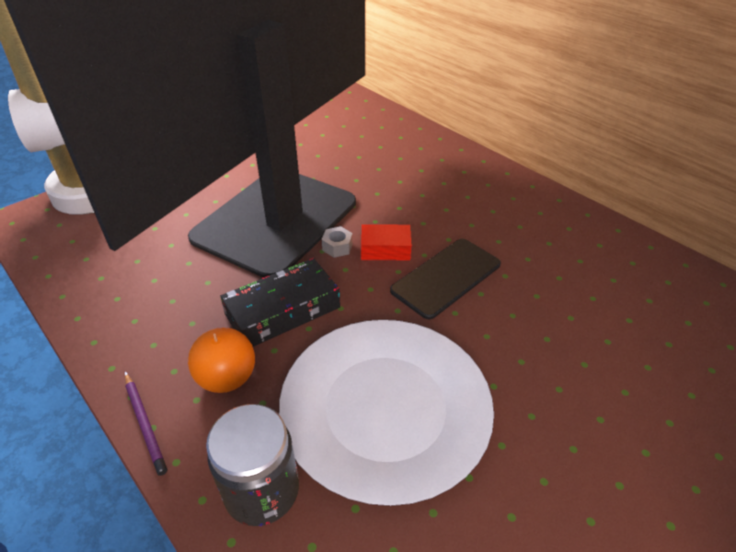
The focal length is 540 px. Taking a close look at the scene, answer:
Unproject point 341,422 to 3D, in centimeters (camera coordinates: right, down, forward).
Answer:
(-2.7, 15.2, 56.4)

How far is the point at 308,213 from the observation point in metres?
0.81

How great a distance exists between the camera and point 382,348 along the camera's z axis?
0.63 metres

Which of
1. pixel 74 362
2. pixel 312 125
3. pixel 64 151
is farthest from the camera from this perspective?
pixel 312 125

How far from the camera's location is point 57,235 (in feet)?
2.58

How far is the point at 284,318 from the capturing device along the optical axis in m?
0.64

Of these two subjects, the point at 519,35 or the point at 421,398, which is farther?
the point at 519,35

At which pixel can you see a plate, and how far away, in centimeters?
(386,412), 57.3 centimeters

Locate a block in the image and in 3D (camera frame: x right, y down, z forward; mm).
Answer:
[385,242], at (24, -46, 739)

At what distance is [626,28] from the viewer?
702 millimetres

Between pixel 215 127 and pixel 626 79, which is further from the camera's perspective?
pixel 626 79

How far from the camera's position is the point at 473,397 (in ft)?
1.89

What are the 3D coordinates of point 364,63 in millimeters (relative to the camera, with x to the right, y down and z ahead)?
(-5, -339, 869)

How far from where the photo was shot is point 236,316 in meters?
0.63

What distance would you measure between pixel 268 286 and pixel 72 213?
0.38m

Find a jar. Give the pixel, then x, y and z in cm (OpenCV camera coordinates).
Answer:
(253,464), at (-9.1, 14.9, 43.1)

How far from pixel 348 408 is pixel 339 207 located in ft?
1.14

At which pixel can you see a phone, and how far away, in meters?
[444,278], 0.716 meters

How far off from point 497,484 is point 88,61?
53.3 centimetres

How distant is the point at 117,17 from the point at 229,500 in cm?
42.9

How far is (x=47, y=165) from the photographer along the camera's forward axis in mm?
2370
